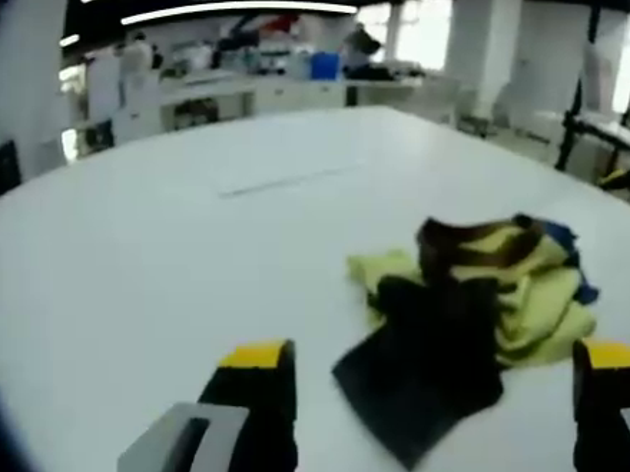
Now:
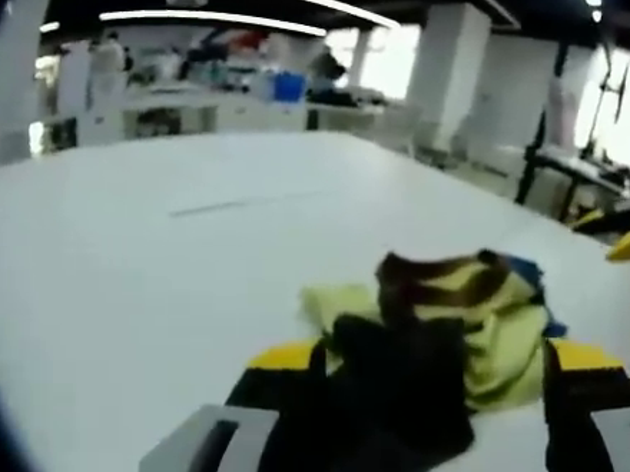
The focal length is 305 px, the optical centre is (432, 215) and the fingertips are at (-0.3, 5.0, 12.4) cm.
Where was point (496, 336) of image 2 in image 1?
[528, 296]
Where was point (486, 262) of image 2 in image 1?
[521, 226]
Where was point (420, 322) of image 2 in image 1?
[457, 282]
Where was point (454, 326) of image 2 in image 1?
[488, 286]
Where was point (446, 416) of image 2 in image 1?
[476, 371]
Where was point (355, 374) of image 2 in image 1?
[396, 329]
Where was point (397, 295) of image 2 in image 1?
[436, 258]
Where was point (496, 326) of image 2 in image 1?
[528, 287]
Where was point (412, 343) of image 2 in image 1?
[448, 301]
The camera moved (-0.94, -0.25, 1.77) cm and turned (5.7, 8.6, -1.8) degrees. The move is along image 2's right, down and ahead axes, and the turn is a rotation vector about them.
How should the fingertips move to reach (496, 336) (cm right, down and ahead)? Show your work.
Same point in image 1: (528, 296)
Lens distortion: too large to triangulate
Depth by eye ~ 24.7 cm
Right of the camera ~ 5.6 cm
Down from the camera ~ 10.6 cm
Offset = (right, down, depth) - fingertips = (5.6, 10.6, 24.7) - (-0.3, 5.0, 12.4) = (5.9, 5.6, 12.3) cm
Is that point where the fingertips would close? no
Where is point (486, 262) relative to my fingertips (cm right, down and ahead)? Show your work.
Same point in image 1: (521, 226)
Lens distortion: too large to triangulate
Depth by eye ~ 29.2 cm
Right of the camera ~ 5.3 cm
Down from the camera ~ 4.6 cm
Offset = (right, down, depth) - fingertips = (5.3, 4.6, 29.2) - (-0.3, 5.0, 12.4) = (5.6, -0.4, 16.8) cm
Is that point where the fingertips would close? no
